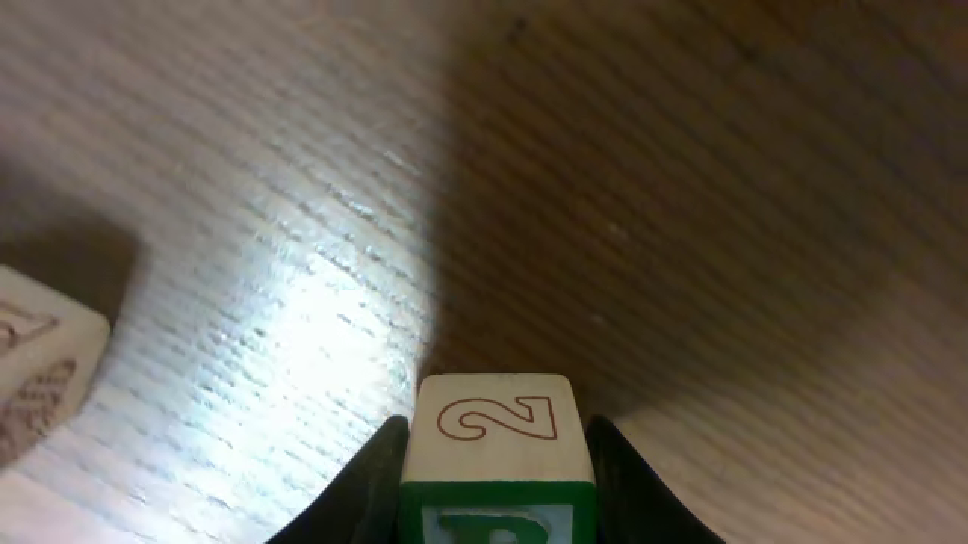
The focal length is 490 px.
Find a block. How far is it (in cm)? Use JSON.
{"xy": [499, 475], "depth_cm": 7.4}
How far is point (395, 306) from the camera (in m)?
0.095
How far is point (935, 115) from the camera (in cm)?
8.1
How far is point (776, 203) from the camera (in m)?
0.087
